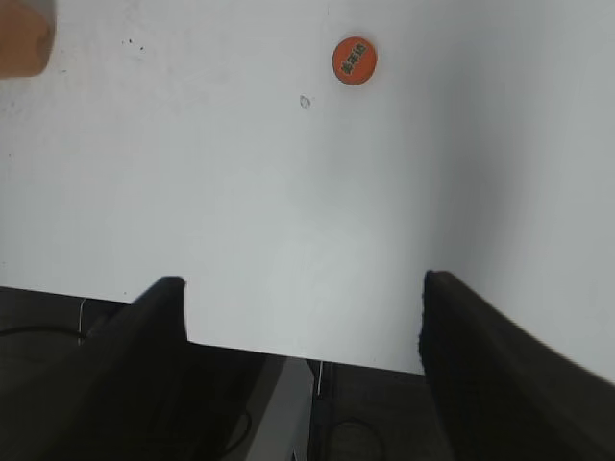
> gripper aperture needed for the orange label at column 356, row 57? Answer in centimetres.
2.8 centimetres
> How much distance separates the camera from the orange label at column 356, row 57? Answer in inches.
12.0 inches
